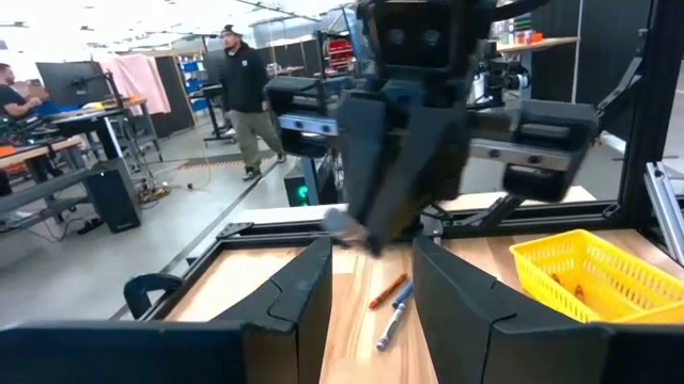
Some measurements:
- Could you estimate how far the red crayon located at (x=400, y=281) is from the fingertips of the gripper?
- 16.9 inches
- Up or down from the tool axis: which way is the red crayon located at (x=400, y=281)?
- down
